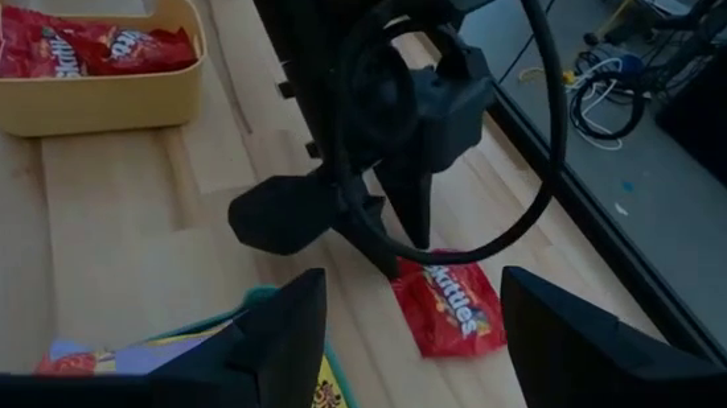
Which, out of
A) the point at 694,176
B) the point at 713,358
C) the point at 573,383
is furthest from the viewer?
the point at 694,176

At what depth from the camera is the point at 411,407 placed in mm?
253

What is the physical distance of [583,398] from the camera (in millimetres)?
69

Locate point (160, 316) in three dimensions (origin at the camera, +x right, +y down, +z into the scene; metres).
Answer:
(-0.120, 0.066, 0.251)

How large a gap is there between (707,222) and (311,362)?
217.6cm

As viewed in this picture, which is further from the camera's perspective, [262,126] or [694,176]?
[694,176]

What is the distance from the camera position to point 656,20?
256.2 centimetres

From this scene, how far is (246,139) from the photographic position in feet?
1.138

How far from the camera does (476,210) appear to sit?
0.359 meters

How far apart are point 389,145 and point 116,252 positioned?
183 mm

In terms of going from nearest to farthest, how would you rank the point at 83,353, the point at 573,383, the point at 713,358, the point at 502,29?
the point at 573,383, the point at 83,353, the point at 713,358, the point at 502,29

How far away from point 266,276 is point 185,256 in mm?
53

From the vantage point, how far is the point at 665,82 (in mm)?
2162

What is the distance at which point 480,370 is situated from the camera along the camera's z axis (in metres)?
0.277

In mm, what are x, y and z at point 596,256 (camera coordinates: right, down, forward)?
(196, 44, 359)

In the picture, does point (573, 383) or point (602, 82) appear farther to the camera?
point (602, 82)

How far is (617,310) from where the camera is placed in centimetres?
33.0

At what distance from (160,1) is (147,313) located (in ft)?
0.811

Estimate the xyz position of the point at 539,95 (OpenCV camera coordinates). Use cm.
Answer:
(83.1, -51.0, 202.8)

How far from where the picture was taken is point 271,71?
0.403 m

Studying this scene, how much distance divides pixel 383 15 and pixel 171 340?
17.5 cm

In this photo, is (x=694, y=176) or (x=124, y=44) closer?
(x=124, y=44)

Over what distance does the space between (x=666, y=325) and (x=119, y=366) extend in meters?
0.368
